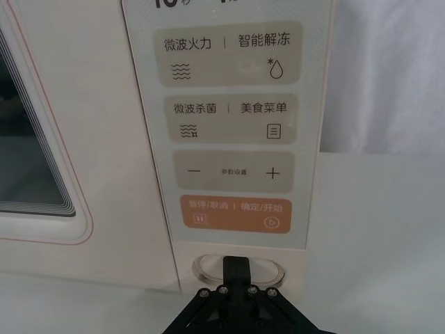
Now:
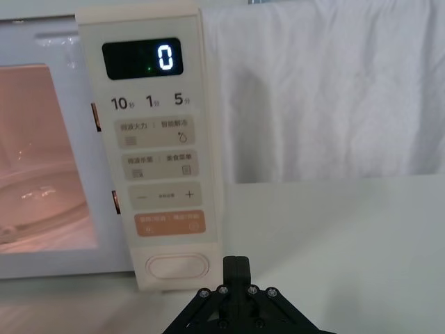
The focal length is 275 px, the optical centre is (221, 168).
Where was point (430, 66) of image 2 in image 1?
out of view
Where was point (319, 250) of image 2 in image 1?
[441, 264]
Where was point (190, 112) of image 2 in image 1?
[299, 16]
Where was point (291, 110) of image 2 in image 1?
[393, 59]
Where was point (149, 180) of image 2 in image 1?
[207, 144]
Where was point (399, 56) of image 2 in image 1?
out of view
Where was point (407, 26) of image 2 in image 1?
out of view
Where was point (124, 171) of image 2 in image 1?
[167, 126]
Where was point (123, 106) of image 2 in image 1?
[170, 2]
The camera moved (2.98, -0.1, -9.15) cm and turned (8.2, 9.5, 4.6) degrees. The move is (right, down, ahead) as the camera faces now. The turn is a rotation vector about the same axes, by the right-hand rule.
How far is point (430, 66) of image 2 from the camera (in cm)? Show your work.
Same point in image 1: out of view, so can't triangulate
Depth by eye ≈ 49.3 cm
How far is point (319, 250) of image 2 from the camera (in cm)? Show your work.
Same point in image 1: (441, 264)
Lens distortion: small
Without the rotation = (441, 264) rotated by (-8.2, -9.5, -4.6) degrees = (391, 281)
Parallax in x = 391 - 319 = 72 px
Pixels from centre = 391 - 221 = 170 px
Depth = (focal length · move right - pixels from centre · move ahead) / parallax = (275 · 2.98 - 170 · (-9.15)) / 72 = (819.5 - (-1555.5)) / 72 = 2375 / 72 = 33.0 cm
